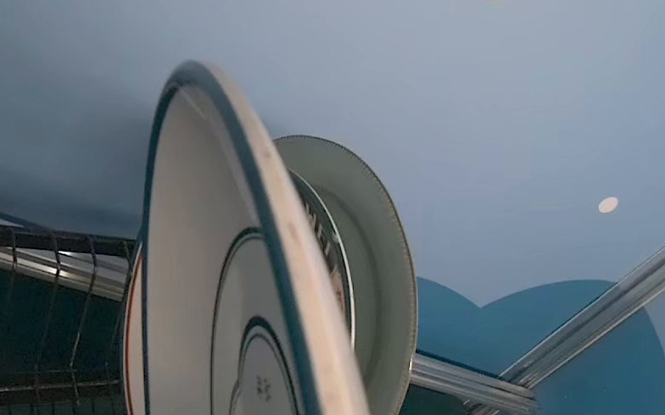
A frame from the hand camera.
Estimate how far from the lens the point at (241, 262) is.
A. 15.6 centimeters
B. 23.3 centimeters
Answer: A
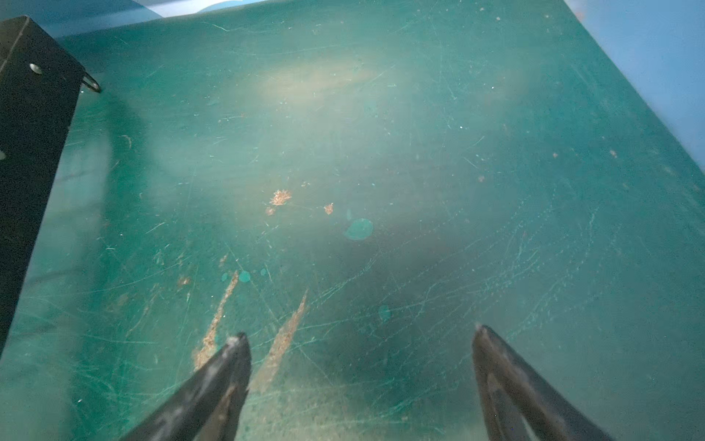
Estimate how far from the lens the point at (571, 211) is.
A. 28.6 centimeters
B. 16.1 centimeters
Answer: B
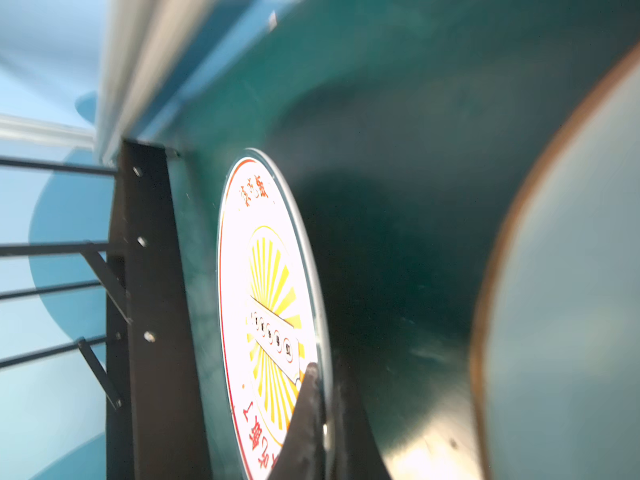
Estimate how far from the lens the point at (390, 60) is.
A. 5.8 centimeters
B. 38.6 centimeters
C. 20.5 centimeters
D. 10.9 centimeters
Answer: D
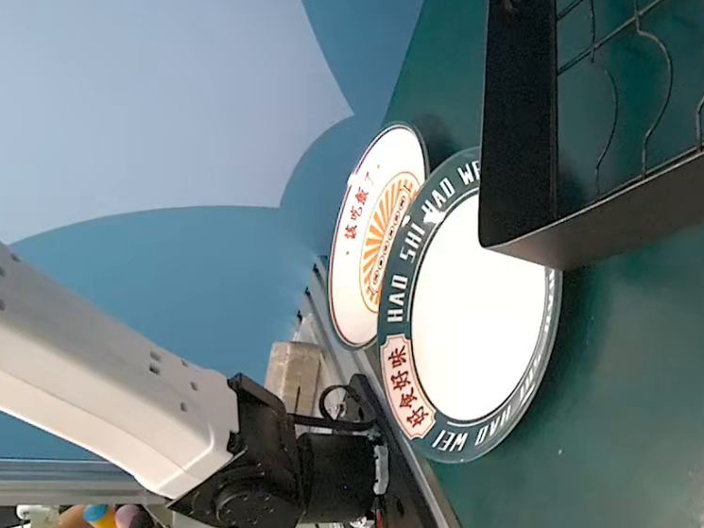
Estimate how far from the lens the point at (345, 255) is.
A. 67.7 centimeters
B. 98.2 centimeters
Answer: A
